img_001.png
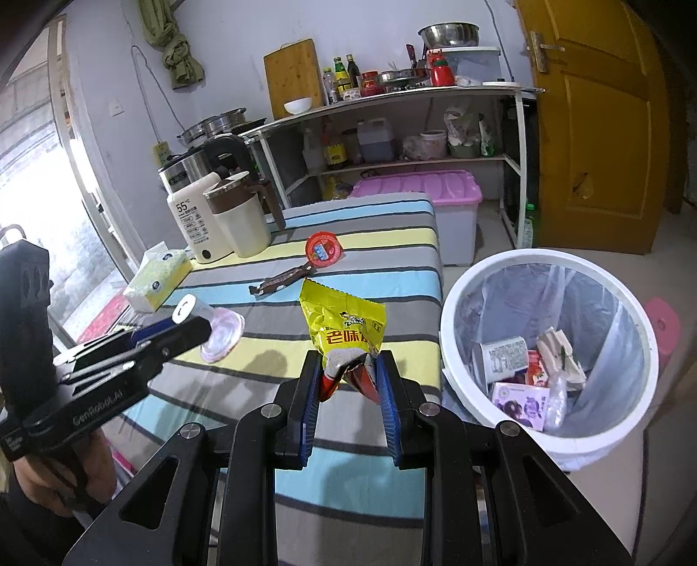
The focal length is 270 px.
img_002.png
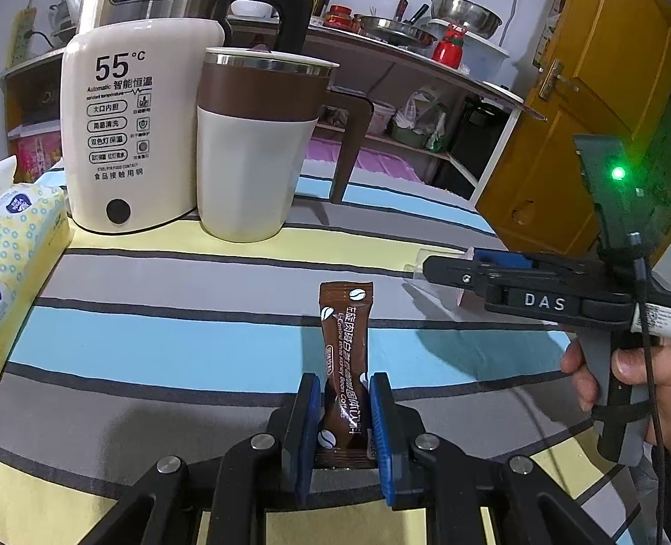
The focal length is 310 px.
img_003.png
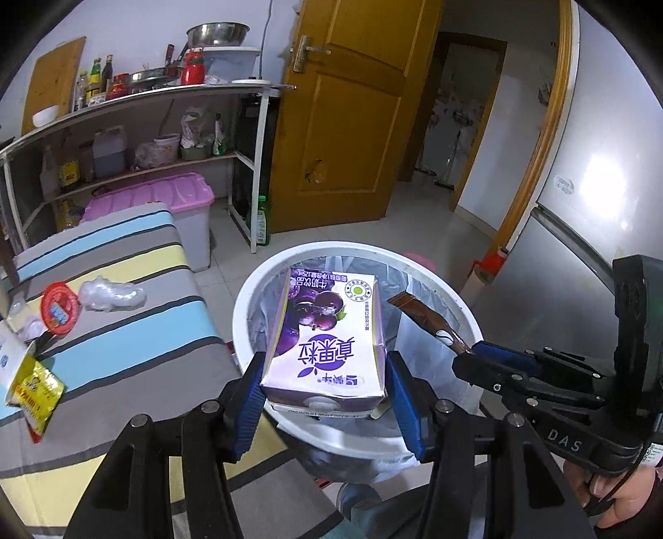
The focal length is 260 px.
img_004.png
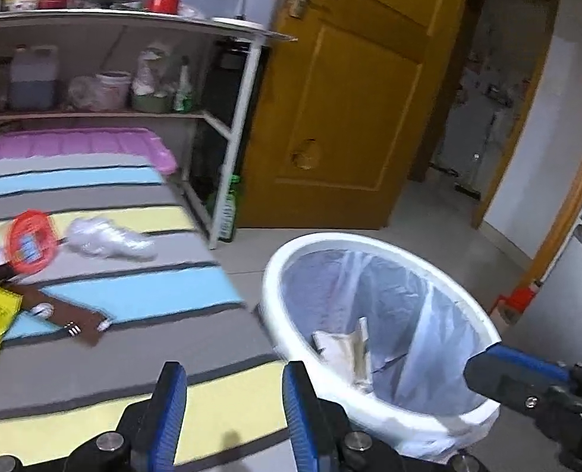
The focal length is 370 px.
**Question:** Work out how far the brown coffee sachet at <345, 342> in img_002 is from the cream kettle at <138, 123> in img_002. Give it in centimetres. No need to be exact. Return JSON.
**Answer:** {"result_cm": 19}

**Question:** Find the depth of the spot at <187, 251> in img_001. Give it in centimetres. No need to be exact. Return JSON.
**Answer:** {"result_cm": 58}

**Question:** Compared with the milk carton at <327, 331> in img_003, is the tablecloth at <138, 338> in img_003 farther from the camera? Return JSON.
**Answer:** {"result": true}

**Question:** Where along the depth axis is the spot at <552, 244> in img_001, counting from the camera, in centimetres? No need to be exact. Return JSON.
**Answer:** {"result_cm": 96}

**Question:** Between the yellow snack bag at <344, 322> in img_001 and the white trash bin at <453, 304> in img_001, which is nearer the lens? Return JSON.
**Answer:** {"result": "yellow snack bag"}

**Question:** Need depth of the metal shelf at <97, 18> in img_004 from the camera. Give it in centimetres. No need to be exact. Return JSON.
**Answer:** {"result_cm": 69}

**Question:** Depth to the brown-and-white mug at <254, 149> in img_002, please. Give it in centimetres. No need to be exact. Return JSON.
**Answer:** {"result_cm": 17}

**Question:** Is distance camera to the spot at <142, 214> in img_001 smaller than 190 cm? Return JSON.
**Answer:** {"result": true}

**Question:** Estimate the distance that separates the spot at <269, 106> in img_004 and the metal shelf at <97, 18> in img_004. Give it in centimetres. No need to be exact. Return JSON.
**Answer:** {"result_cm": 63}

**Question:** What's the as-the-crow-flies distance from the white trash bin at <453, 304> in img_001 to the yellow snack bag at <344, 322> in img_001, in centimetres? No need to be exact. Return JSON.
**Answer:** {"result_cm": 15}

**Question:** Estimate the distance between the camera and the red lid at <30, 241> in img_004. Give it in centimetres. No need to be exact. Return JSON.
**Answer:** {"result_cm": 21}

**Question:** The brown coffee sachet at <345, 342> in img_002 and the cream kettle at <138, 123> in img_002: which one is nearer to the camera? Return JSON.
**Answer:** {"result": "brown coffee sachet"}

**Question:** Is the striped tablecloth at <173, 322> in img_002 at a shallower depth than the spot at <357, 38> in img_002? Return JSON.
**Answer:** {"result": true}

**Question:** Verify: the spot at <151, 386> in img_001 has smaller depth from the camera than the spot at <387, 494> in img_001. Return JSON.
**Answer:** {"result": false}

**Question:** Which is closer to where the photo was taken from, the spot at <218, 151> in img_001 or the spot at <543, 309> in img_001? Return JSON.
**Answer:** {"result": "spot at <543, 309> in img_001"}

